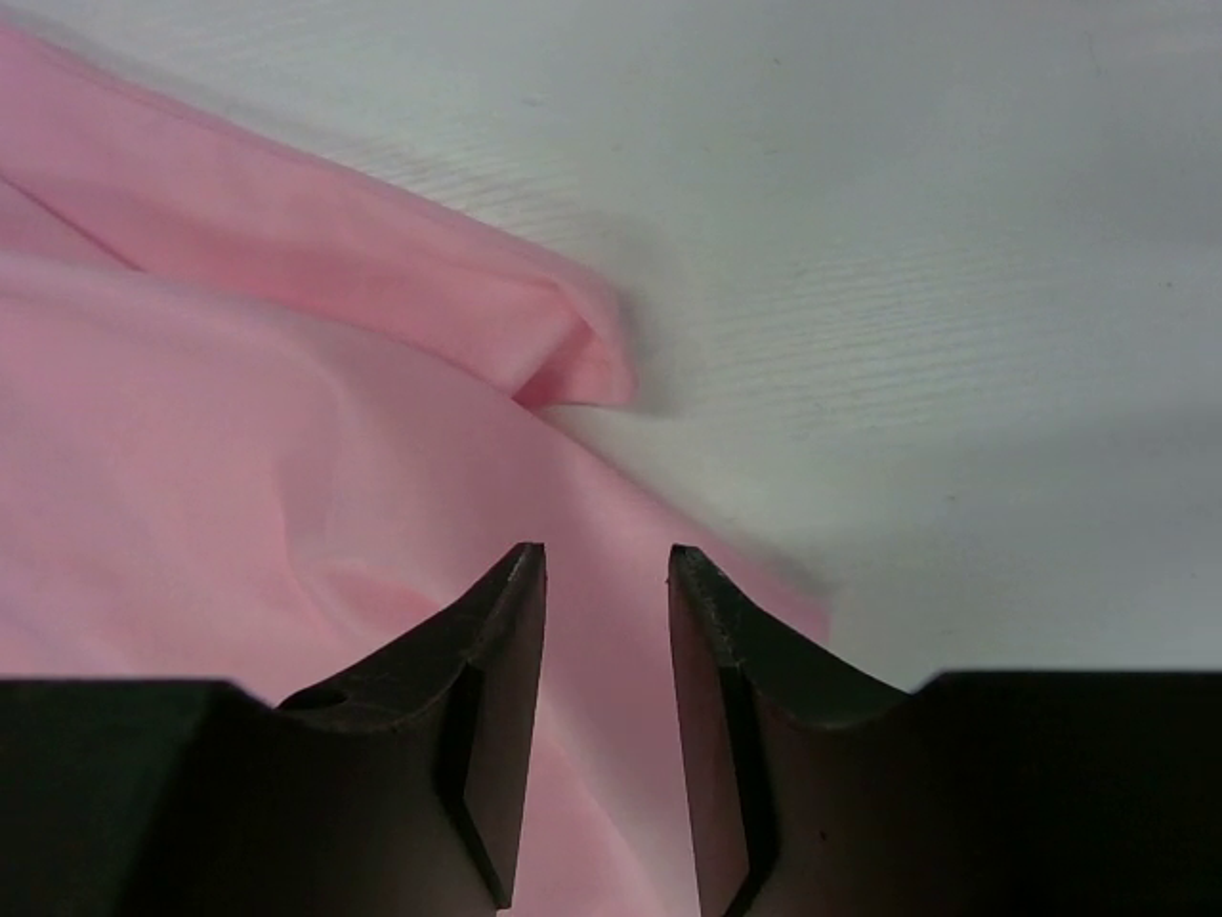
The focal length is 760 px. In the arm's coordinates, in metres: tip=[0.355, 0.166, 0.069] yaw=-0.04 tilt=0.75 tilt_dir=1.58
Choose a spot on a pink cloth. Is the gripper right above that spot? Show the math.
Pink cloth: at (277, 367)
Going straight down, the gripper lands at: (618, 507)
Error right in the image ≈ -0.085 m
Error up in the image ≈ 0.040 m
Image right, in the arm's axes = (cos(yaw), sin(yaw)) = (cos(-0.04), sin(-0.04)) = (0.999, -0.040)
Image up, in the arm's axes = (-sin(yaw), cos(yaw)) = (0.040, 0.999)
Move = error right × image right + error up × image up = -0.085 × (0.999, -0.040) + 0.040 × (0.040, 0.999) = (-0.083, 0.043) m
Target = tip + move = (0.355, 0.166) + (-0.083, 0.043) = (0.272, 0.209) m
Length of the move = √((-0.083)² + 0.043²) = 0.093 m
Lined up (within 0.02 m)? 0.093 ≥ 0.02, so no
